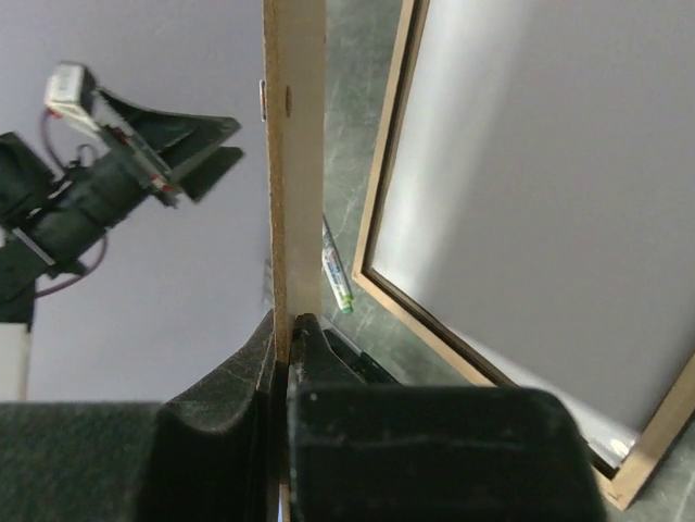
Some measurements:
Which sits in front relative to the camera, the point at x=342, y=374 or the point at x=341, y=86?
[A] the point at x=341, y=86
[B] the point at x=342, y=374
B
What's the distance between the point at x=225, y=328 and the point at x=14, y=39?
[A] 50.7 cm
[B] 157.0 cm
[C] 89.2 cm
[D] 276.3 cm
A
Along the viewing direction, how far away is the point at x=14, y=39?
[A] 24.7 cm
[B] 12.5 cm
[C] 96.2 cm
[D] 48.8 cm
D
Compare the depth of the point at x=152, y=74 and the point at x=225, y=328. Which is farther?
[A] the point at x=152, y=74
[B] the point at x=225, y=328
B
